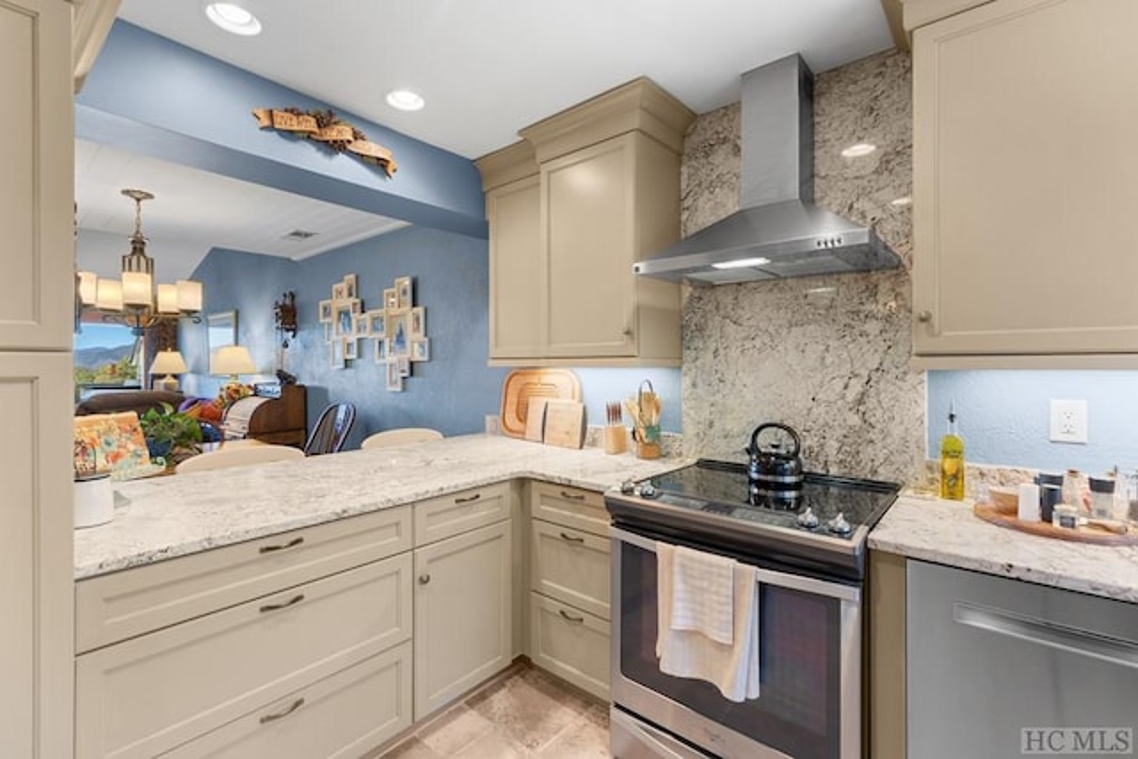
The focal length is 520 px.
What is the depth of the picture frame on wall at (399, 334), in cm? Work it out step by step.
Edge pixels: (397, 311), (398, 357)
Real size ≈ 37.5 cm
Size in pixels = √((398 − 397)² + (357 − 311)²) = 46 px
Distance from the camera = focal length × real size / size in pixels = 520 × 37.5 / 46 = 423.9 cm
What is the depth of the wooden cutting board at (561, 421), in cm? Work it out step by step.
Edge pixels: (564, 399), (564, 447)
Real size ≈ 25.4 cm
Size in pixels = 447 − 399 = 48 px
Distance from the camera = focal length × real size / size in pixels = 520 × 25.4 / 48 = 275.2 cm
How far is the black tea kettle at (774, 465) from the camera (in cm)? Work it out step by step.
Edge pixels: (772, 421), (777, 509)
Real size ≈ 30.2 cm
Size in pixels = √((777 − 772)² + (509 − 421)²) = 88 px
Distance from the camera = focal length × real size / size in pixels = 520 × 30.2 / 88 = 178.5 cm
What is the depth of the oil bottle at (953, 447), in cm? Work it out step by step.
Edge pixels: (953, 405), (952, 500)
Real size ≈ 30.9 cm
Size in pixels = √((953 − 952)² + (500 − 405)²) = 95 px
Distance from the camera = focal length × real size / size in pixels = 520 × 30.9 / 95 = 169.1 cm
